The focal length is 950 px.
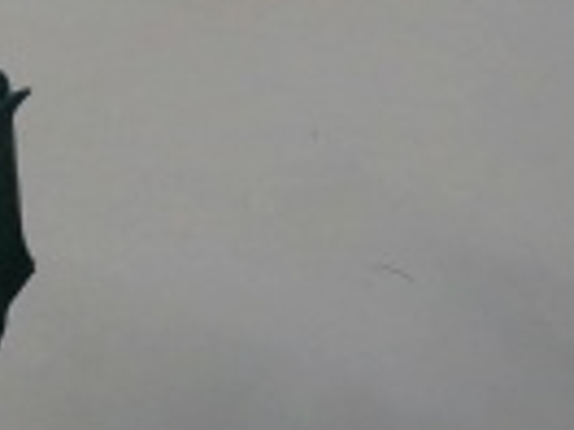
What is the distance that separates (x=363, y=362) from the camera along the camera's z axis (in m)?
0.159

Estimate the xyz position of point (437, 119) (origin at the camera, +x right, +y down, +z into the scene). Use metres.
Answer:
(0.031, -0.020, 0.194)

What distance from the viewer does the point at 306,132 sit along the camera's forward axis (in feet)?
0.640

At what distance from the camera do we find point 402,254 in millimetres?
173

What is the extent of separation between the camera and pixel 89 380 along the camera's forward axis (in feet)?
0.527

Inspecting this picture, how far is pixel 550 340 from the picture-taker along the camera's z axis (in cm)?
15.8

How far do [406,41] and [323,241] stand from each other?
60 mm

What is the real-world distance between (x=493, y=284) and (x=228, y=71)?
0.261ft

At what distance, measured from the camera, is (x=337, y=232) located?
177 millimetres

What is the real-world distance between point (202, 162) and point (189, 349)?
44mm

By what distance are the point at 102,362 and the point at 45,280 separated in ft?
0.074

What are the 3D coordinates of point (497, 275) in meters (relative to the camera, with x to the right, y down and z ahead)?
(0.036, 0.010, 0.167)

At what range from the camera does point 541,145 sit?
0.186 m

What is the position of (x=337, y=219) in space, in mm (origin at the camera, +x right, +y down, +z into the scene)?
(9, 0, 179)

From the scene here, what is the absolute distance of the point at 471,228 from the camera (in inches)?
6.88

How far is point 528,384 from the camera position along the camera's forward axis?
0.503 feet

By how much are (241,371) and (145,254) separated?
0.032m
